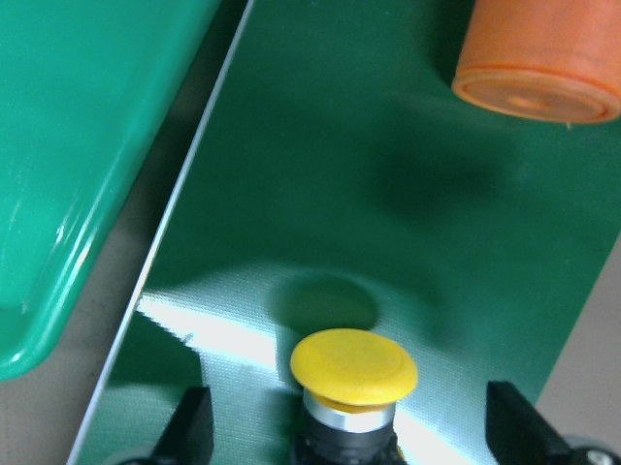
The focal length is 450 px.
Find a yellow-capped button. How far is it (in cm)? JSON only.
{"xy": [352, 367], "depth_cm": 14.0}
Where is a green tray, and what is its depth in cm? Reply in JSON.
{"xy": [93, 72], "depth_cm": 18.0}
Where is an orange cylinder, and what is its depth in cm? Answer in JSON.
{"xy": [539, 58], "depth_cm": 11.5}
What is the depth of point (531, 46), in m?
0.116
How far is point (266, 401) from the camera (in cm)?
15.2
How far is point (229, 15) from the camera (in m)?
0.187
